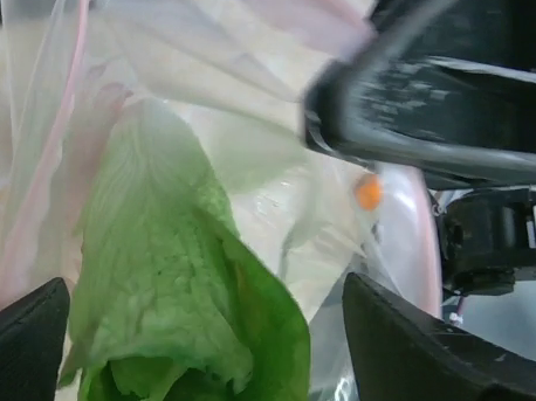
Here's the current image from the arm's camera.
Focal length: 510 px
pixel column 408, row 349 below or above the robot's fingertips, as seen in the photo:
Below.
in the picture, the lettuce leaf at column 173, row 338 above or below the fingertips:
Below.
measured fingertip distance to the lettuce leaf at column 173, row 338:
0.019m.
